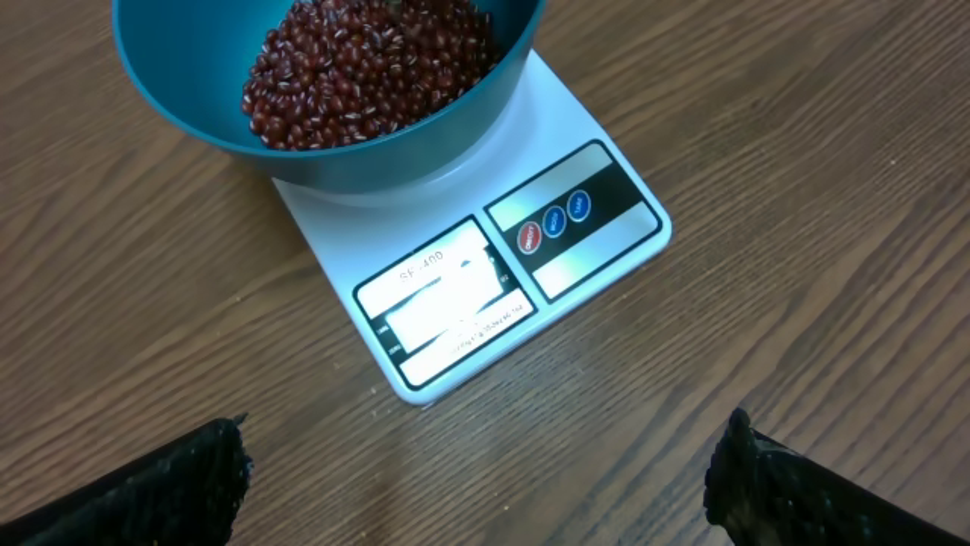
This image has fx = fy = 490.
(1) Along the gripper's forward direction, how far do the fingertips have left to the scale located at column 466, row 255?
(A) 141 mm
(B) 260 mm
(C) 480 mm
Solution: A
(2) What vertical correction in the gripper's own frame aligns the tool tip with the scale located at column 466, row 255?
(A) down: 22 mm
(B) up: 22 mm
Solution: A
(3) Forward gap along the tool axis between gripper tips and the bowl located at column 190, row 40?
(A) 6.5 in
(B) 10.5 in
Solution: A
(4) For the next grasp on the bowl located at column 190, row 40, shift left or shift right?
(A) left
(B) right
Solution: A
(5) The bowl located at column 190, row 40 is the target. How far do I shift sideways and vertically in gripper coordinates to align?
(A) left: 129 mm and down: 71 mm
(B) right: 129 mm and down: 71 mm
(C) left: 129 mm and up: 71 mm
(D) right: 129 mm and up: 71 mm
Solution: C
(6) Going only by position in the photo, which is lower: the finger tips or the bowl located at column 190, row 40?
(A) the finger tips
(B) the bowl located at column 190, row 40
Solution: A
